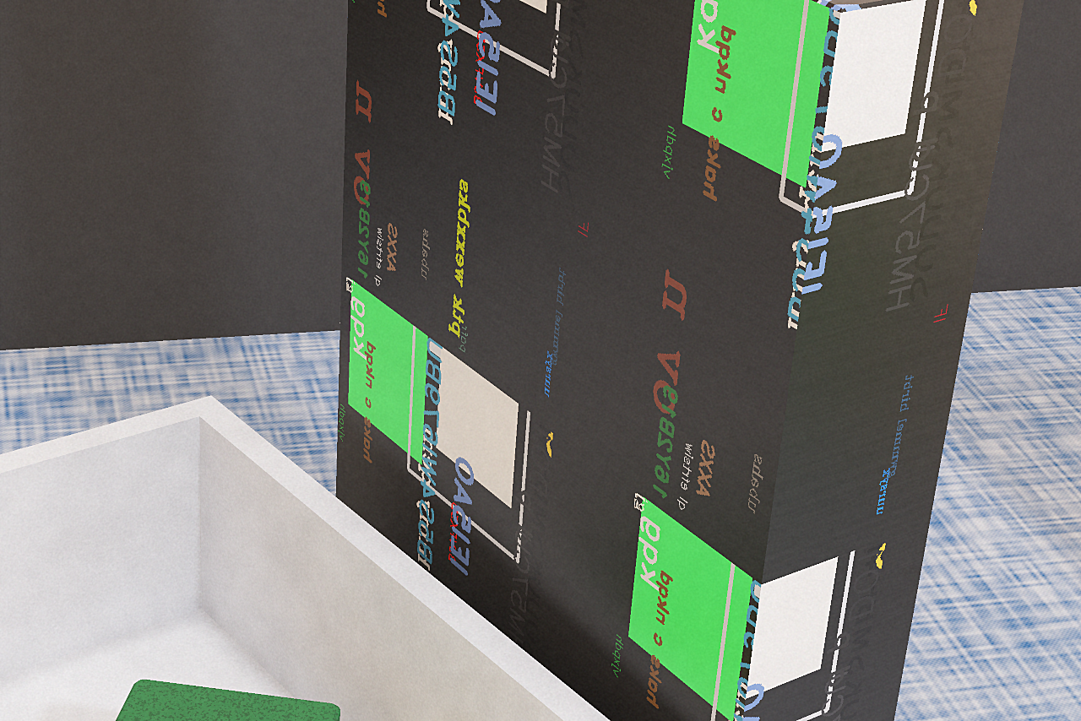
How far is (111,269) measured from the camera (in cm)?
82.9

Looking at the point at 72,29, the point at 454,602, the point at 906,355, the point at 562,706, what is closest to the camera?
the point at 906,355

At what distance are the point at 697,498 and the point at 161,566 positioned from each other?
237 millimetres

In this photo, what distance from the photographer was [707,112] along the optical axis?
45.1 cm

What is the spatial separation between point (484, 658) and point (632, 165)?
5.68 inches

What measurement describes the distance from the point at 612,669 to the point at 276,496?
13.4 cm

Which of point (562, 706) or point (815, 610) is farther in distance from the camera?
point (562, 706)

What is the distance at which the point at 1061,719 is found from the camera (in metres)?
0.660

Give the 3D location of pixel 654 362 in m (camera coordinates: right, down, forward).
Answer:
(0.027, 0.001, 0.488)

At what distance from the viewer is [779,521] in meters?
0.467

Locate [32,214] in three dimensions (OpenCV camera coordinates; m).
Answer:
(-0.199, -0.057, 0.809)

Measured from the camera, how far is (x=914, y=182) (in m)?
0.445

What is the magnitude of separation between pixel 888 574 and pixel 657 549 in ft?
0.184

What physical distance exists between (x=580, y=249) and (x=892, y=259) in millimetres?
84

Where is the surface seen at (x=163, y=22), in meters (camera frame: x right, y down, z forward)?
(-0.144, -0.129, 0.787)

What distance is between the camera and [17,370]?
2.686ft

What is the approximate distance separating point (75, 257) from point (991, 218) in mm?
402

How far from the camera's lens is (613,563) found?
0.521 meters

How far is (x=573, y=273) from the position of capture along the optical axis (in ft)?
1.665

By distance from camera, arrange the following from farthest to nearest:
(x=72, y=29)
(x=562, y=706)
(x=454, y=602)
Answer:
(x=72, y=29), (x=454, y=602), (x=562, y=706)

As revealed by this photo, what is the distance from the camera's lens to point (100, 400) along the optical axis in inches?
31.56

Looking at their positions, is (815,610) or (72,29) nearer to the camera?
(815,610)

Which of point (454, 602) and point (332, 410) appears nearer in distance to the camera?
point (454, 602)
